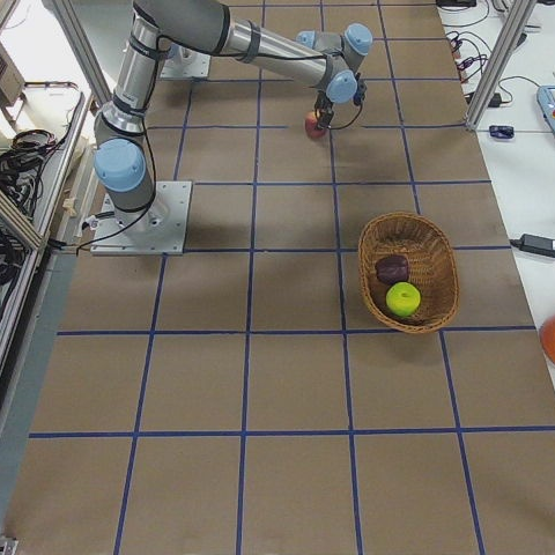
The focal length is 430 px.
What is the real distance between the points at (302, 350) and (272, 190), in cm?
51.4
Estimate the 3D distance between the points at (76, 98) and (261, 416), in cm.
228.7
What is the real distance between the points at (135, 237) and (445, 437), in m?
0.932
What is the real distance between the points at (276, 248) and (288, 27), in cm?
104.6
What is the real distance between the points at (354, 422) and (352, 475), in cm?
10.8
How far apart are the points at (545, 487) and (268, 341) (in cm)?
66.8
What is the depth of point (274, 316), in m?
1.088
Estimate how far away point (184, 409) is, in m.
0.976
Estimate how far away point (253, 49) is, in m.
0.871
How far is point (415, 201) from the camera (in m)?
1.262
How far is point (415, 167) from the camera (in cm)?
133.3
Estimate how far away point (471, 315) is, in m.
1.083
